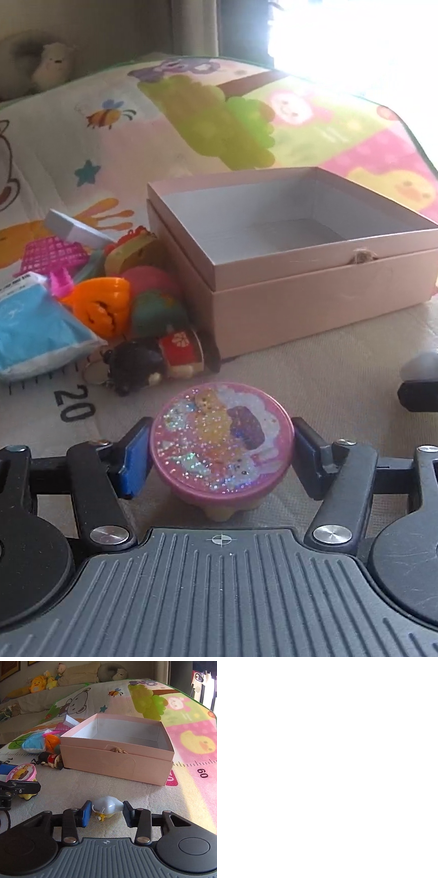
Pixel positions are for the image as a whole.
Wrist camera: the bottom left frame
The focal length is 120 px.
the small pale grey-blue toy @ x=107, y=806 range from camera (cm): 12.5
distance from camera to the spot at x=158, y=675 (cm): 64.4
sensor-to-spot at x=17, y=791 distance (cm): 11.6
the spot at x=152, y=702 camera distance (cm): 45.8
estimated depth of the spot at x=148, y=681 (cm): 52.1
